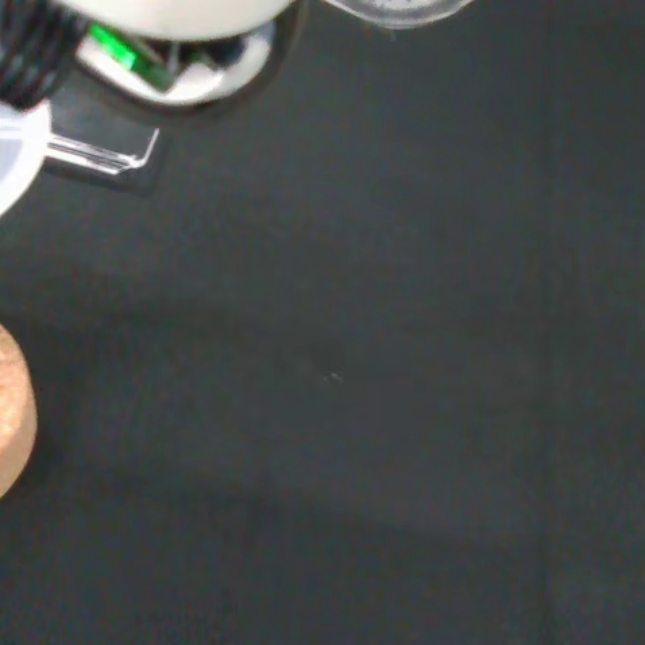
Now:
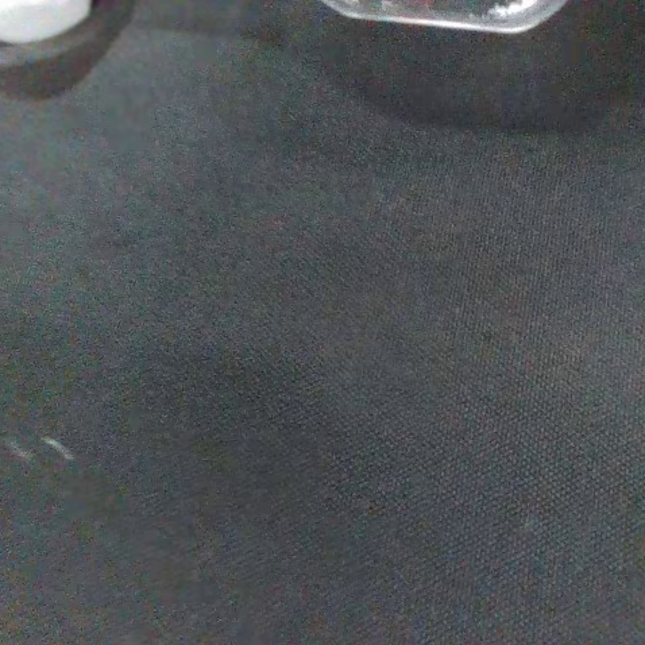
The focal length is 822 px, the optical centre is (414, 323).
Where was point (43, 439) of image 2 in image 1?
[326, 367]
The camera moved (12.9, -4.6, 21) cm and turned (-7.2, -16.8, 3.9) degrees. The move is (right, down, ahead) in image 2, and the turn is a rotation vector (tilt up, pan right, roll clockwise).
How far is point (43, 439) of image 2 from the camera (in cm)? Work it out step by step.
In image 1: (326, 367)
Lens distortion: small
With the camera's turn undone = (326, 367) rotated by (7.2, 16.8, -3.9) degrees = (569, 260)
Parallax in x = 569 - 43 = 526 px
Pixels from centre = 569 - 414 = 155 px
Depth = (focal length × move right - pixels from centre × move ahead) / parallax = (822 × 12.9 - 155 × 21) / 526 = (10603.8 - 3255) / 526 = 7348.8 / 526 = 14.0 cm
